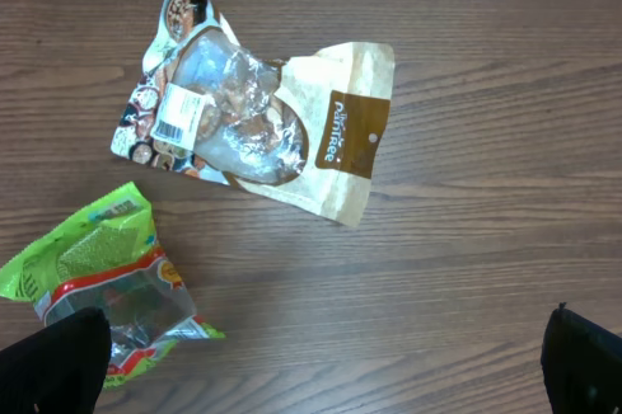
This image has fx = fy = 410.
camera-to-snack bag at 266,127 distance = 35.5 cm
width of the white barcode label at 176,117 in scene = 3.6 cm
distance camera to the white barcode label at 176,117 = 34.0 cm
